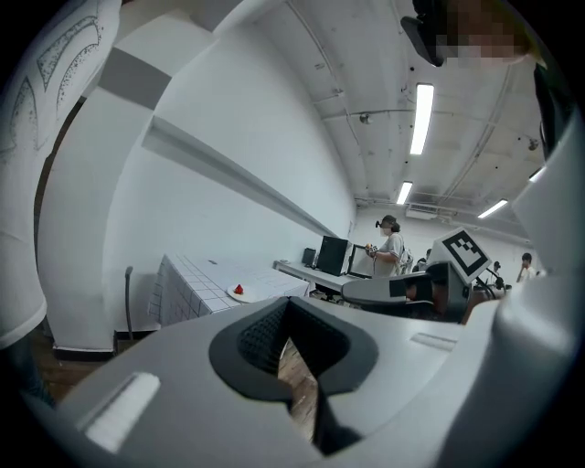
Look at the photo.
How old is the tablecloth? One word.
Unknown
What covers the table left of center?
It is a white tablecloth with a grid pattern.
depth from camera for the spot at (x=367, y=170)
3.06 m
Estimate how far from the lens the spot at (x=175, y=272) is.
0.49 m
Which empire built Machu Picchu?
The Inca Empire
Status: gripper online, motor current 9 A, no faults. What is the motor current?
The motor current is 9 A.
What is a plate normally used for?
A plate is normally used for holding or serving food.
